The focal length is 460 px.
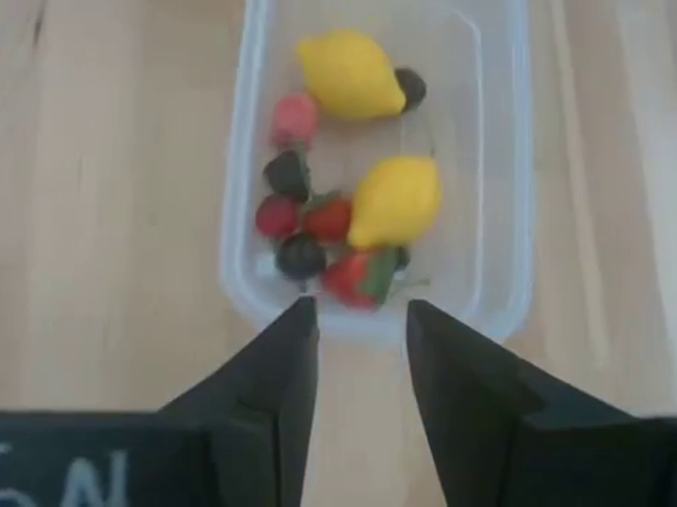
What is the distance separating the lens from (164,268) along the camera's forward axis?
232mm

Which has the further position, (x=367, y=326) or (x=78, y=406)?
(x=367, y=326)

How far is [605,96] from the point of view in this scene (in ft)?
1.086

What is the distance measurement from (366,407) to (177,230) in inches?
5.36

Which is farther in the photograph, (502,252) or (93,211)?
(502,252)

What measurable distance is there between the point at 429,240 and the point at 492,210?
0.161 feet

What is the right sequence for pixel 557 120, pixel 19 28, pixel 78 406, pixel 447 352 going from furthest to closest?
1. pixel 557 120
2. pixel 19 28
3. pixel 78 406
4. pixel 447 352

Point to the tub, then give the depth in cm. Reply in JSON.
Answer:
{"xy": [373, 302], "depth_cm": 24.2}

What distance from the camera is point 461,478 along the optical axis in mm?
81

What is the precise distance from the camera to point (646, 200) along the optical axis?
0.322 meters

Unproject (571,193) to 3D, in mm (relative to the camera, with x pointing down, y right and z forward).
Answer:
(-40, 154, 308)

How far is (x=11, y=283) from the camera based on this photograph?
21.2 cm

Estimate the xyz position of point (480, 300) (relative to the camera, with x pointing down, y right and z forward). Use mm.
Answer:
(28, 83, 272)

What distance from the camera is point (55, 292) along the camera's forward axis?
216 mm

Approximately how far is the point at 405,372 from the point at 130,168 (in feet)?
0.604

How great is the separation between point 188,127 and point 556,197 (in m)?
0.234

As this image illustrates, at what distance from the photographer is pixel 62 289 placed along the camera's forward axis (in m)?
0.217

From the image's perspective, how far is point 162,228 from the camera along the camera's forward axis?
0.237 m
